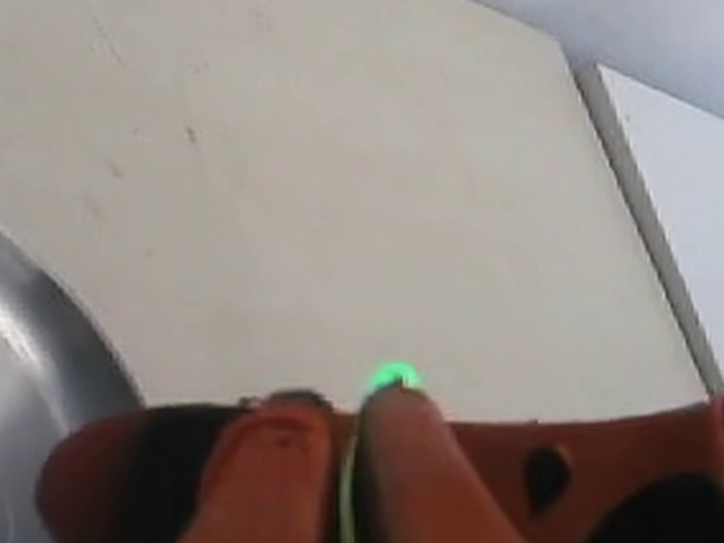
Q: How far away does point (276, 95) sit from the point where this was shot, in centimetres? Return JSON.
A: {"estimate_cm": 57.9}
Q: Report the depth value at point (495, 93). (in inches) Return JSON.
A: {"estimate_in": 29.0}
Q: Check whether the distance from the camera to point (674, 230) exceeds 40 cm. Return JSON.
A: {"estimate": true}
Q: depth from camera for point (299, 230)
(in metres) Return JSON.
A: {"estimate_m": 0.548}
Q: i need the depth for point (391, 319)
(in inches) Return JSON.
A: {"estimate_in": 22.4}
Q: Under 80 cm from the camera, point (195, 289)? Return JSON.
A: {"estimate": true}
